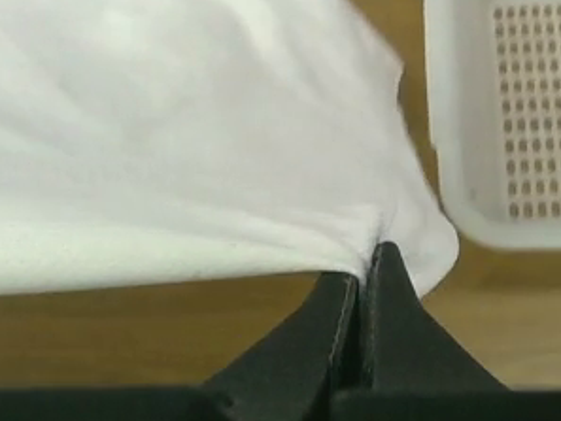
Of the two, the spot at pixel <501, 363> and the spot at pixel <310, 395>, which is closest to the camera? spot at pixel <310, 395>
Depth of the spot at pixel <493, 263> from the viewer (centimeters)? 49.6
Let me know the depth of the spot at pixel <176, 329>. (Unit: centimeters) 53.1
Can you tell how far the spot at pixel <518, 270> is from the camera (centimeters)? 49.1
Could you check if the spot at pixel <146, 344> is closer to the camera than 28 cm? Reply YES or NO. NO
how far away is the spot at pixel <548, 286> from the camera in this shot
(Unit: centimeters) 48.3
dist the spot at pixel <493, 263> to the spot at pixel <176, 329> (centimeters)? 22.2
